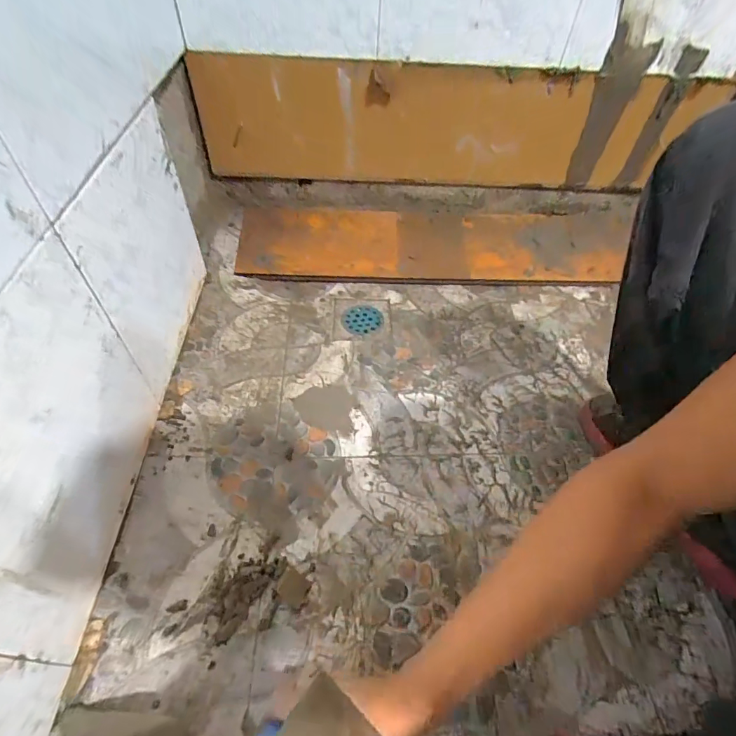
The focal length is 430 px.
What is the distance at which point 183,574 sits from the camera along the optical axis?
48.1 cm

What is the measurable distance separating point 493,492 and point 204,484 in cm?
37.8

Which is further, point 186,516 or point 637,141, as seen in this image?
point 637,141

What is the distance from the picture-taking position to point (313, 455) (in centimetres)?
58.7

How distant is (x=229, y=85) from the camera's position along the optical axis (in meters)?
0.72

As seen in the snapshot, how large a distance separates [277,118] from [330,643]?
2.769ft

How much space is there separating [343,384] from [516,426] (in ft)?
0.88

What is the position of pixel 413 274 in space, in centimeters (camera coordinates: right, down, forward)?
(8.8, -18.3, 82.9)

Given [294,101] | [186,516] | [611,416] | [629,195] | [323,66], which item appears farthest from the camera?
[629,195]

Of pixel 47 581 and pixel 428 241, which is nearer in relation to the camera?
pixel 47 581

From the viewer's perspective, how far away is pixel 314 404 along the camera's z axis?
64.0 centimetres

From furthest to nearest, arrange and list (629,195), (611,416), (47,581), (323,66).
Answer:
(629,195)
(323,66)
(611,416)
(47,581)

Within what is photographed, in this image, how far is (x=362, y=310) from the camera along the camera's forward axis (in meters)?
0.77

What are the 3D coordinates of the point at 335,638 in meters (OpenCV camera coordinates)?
(-0.035, 0.289, 0.454)

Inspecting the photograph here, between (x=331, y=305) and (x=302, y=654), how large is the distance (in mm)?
523

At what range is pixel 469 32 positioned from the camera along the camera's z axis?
2.259ft

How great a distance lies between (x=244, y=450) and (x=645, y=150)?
898mm

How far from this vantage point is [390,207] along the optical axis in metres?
0.87

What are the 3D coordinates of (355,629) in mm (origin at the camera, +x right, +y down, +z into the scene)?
(-13, 283, 459)

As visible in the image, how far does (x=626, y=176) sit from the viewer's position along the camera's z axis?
84.1 cm

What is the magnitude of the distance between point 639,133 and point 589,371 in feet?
1.52

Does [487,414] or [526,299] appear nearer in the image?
[487,414]

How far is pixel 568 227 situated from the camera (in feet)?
2.92
